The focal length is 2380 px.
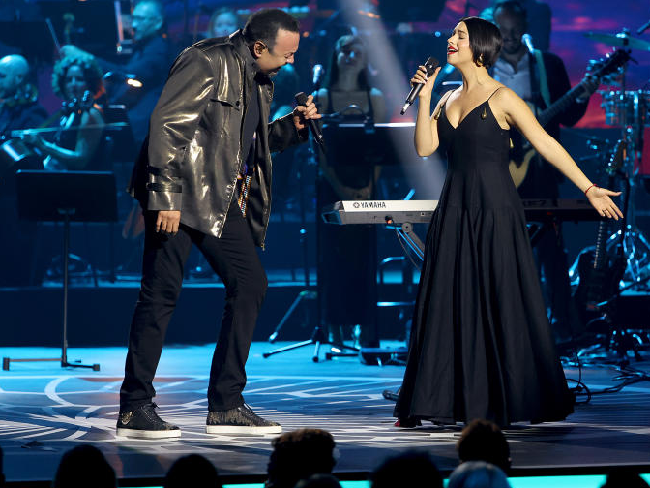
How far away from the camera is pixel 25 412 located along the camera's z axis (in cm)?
1053

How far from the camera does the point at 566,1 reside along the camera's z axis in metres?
23.8

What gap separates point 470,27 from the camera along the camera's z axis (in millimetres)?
9129

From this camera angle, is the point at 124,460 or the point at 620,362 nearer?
the point at 124,460

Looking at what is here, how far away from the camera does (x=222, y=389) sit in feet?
29.5

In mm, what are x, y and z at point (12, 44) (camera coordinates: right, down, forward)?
(-2920, -1864, 22300)

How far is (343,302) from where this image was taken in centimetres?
1619

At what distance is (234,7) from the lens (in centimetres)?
2388

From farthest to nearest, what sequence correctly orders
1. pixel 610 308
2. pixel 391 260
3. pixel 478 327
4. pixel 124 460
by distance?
pixel 391 260 → pixel 610 308 → pixel 478 327 → pixel 124 460

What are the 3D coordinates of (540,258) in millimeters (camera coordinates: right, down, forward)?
(1437, 94, 15879)

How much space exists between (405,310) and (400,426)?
835 cm

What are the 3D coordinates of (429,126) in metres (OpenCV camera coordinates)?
(0.41, -0.46, 9.22)

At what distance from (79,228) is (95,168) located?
1754mm

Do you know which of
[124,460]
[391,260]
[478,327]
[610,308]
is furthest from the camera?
[391,260]

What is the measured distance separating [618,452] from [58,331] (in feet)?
33.6

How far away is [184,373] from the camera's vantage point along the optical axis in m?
13.9

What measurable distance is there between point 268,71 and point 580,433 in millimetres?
1818

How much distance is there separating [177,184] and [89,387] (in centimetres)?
426

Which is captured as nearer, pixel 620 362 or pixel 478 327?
pixel 478 327

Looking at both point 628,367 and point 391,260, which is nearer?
point 628,367

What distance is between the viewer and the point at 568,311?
15673 mm

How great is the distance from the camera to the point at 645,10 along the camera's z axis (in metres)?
23.9

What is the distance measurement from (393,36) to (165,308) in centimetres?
1398
